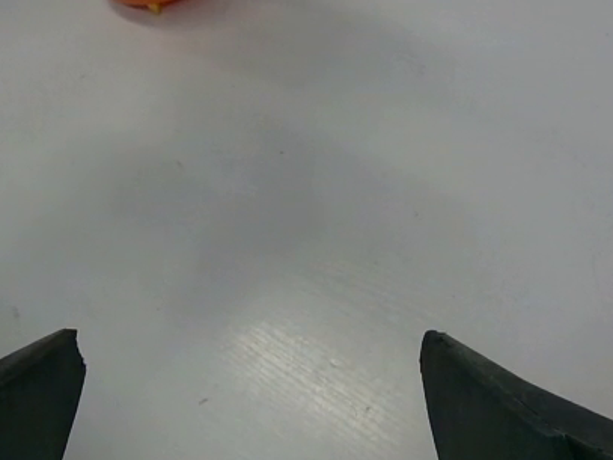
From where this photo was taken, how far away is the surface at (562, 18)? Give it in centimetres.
About 42.2 centimetres.

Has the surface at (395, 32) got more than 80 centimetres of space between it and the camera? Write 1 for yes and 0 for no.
0

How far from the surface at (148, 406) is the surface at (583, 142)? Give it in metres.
The distance is about 0.316 metres.

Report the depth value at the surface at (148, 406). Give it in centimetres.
35.8 centimetres, roughly.

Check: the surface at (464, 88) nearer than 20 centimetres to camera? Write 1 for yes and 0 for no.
0

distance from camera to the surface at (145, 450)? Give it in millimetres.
346 millimetres from the camera.

